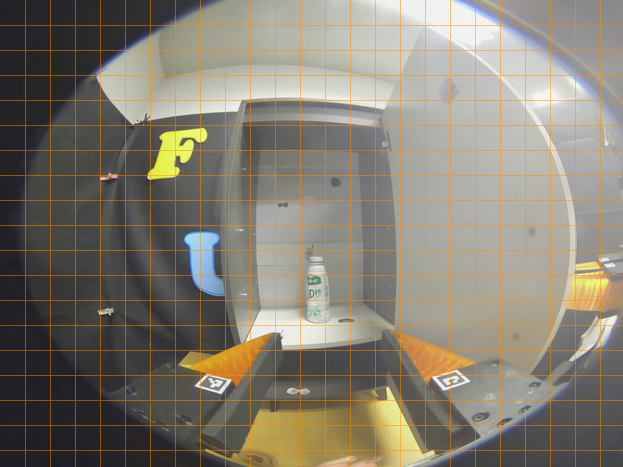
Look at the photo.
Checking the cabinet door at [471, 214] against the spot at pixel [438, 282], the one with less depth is the cabinet door at [471, 214].
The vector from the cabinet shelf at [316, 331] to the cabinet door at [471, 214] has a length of 424 mm.
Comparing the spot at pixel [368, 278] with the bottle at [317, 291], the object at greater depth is the spot at pixel [368, 278].
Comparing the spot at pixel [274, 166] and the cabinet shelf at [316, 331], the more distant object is the spot at pixel [274, 166].
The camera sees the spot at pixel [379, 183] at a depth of 499 mm.
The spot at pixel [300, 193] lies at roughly 664 mm from the camera.
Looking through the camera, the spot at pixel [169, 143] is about 734 mm away.
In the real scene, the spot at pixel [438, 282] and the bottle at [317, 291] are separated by 305 mm, point to point.
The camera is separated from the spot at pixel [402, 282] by 374 mm.
